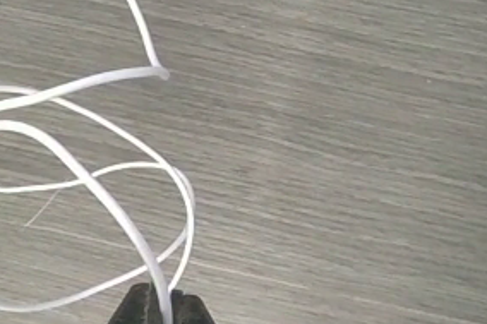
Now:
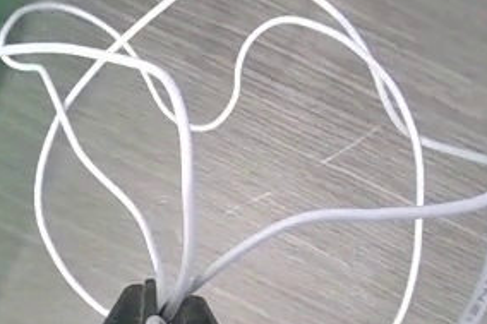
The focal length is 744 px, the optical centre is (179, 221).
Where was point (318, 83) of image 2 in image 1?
[1, 154]
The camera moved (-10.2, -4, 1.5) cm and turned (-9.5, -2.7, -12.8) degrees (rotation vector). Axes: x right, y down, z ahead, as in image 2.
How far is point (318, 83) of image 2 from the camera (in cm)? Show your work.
In image 1: (1, 154)
Lens distortion: small
Without the rotation = (1, 154) rotated by (9.5, 2.7, 12.8) degrees = (66, -6)
Disparity in x = 66 - 318 = -252 px
Pixels from centre = 66 - 179 = -113 px
Depth = (focal length * move right - pixels from centre * move ahead) / disparity = (744 * (-10.2) - (-113) * 1.5) / (-252) = (-7588.8 - (-169.5)) / (-252) = -7419.3 / (-252) = 29.4 cm
